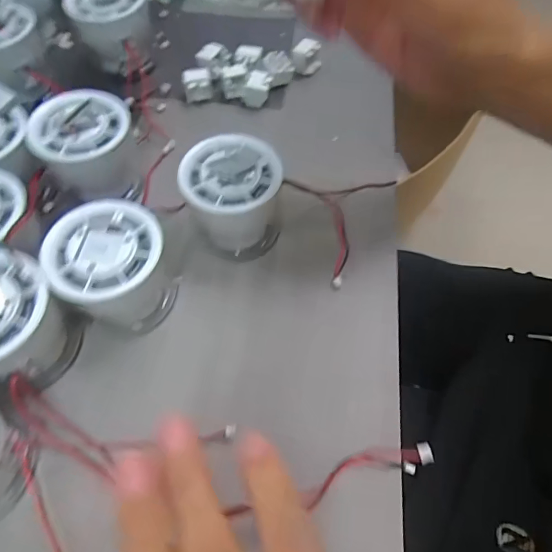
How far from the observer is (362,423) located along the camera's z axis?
0.224 metres

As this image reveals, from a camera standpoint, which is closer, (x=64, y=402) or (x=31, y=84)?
(x=64, y=402)

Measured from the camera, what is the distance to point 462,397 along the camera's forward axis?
0.426 metres

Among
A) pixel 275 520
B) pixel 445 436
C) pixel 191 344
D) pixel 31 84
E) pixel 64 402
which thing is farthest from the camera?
pixel 445 436

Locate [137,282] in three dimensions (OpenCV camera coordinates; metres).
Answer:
(-0.067, 0.003, 0.203)

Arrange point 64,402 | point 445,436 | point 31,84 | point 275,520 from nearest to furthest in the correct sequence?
1. point 275,520
2. point 64,402
3. point 31,84
4. point 445,436

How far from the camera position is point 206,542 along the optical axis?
12.0 centimetres

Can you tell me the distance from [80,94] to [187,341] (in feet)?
0.549

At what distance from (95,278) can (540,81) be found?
0.801ft

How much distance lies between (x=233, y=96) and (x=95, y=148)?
140 millimetres

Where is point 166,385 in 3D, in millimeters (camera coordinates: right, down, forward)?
(-61, 61, 234)

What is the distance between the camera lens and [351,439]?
0.721ft

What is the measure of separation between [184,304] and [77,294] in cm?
7.0

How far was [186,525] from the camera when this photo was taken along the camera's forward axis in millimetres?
124

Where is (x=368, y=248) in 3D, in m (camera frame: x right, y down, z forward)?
(0.060, -0.018, 0.272)

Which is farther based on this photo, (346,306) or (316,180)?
(316,180)

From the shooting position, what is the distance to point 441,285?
535 millimetres

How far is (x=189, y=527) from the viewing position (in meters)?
0.123

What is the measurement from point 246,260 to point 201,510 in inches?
6.36

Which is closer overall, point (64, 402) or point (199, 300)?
point (64, 402)

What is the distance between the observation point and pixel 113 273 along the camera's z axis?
20.4cm

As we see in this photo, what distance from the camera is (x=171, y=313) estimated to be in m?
0.253

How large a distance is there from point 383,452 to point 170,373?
12.1 cm
